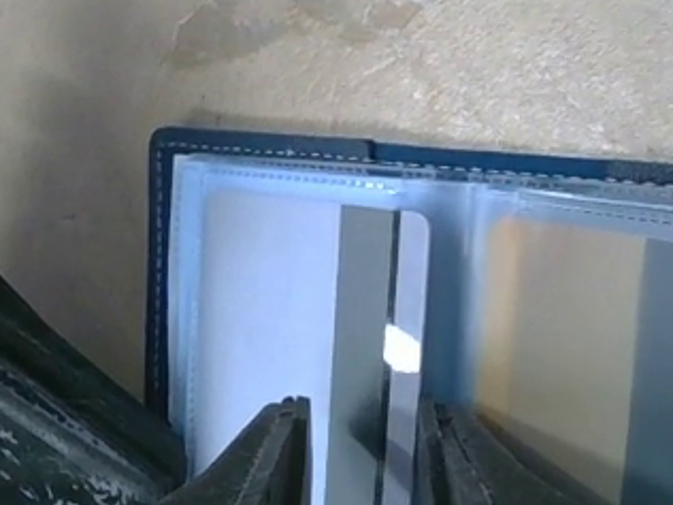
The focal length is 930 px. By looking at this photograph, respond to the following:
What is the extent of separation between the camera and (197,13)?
7.88 inches

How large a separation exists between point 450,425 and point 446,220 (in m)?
0.04

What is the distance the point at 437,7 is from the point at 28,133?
128 mm

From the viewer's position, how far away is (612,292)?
0.440 feet

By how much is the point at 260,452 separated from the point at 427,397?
0.140 feet

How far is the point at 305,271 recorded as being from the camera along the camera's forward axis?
0.552 feet

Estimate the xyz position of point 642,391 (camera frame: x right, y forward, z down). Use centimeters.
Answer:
(4.4, 13.2, 2.0)

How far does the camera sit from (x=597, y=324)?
13.6cm

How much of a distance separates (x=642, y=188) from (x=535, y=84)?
0.085 feet

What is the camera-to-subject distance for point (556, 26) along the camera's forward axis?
146 mm

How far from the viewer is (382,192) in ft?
0.52

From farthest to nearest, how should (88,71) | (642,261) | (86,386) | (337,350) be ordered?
(88,71)
(86,386)
(337,350)
(642,261)

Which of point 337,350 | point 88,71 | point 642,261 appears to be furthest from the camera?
point 88,71

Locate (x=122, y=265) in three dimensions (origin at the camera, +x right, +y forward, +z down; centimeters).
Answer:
(-5.0, 21.8, 0.3)

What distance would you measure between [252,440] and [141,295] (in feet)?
0.32

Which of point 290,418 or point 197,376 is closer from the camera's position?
point 290,418

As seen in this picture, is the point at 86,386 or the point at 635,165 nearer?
the point at 635,165

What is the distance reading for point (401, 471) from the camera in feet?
0.51

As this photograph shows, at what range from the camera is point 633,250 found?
0.13m

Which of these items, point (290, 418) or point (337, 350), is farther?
point (337, 350)

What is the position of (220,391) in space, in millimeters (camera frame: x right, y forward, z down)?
(-23, 184, 27)

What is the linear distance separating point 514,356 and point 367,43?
6.5cm

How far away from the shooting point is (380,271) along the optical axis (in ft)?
0.51
